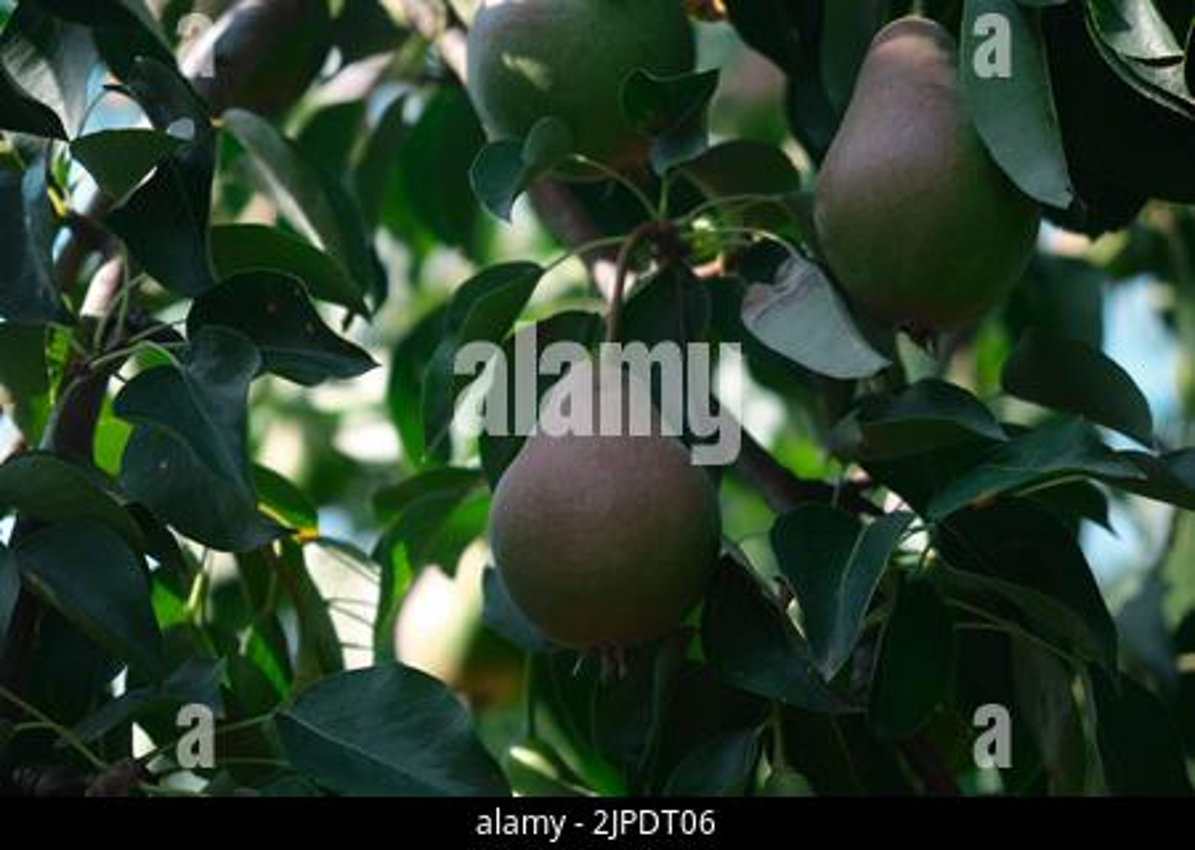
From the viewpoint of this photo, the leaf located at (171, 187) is 1.058 m away.
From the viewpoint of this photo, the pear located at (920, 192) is 1.018 m away.
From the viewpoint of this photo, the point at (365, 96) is 1.432 m away.
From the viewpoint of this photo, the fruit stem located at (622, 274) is 1.095 m away.
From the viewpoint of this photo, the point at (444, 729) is 0.999 m away.
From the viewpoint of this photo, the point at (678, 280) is 1.126 m away.
